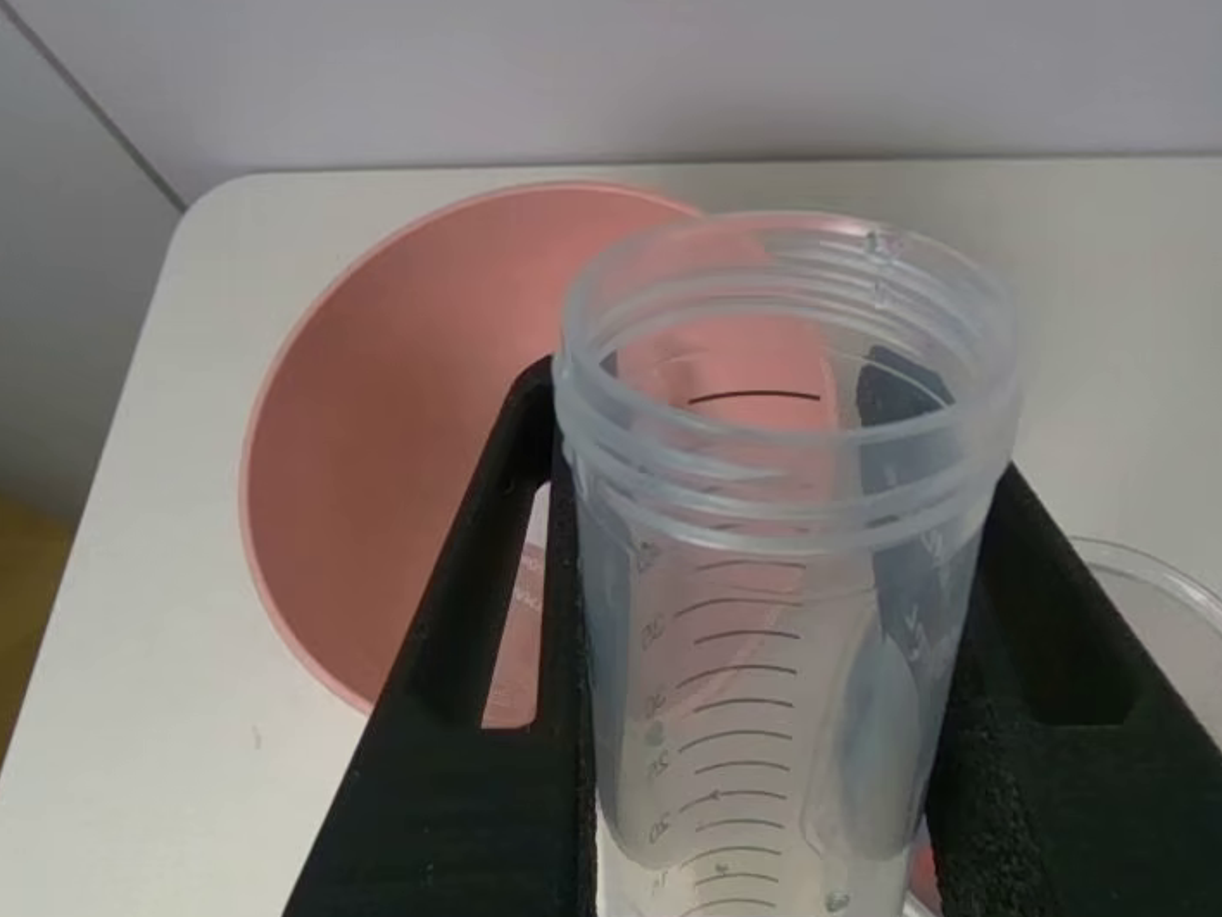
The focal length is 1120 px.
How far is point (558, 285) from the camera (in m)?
0.324
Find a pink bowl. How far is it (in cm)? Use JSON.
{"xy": [378, 467], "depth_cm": 32.1}
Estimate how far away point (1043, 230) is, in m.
0.364
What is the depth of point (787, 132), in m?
0.375
